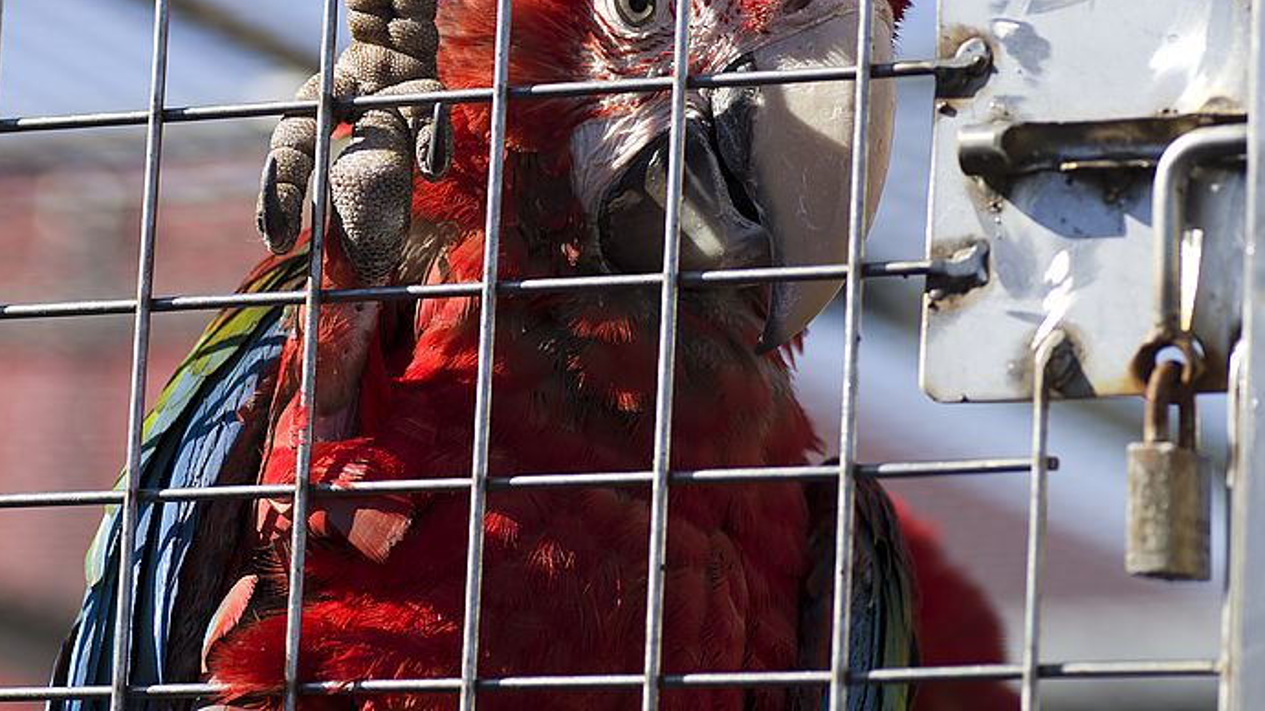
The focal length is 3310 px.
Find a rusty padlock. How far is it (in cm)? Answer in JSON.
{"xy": [1168, 488], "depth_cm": 74.4}
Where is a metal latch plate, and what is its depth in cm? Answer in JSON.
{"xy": [1047, 129], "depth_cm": 78.1}
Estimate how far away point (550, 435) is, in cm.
113.5
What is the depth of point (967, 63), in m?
0.788
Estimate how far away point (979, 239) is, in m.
0.785
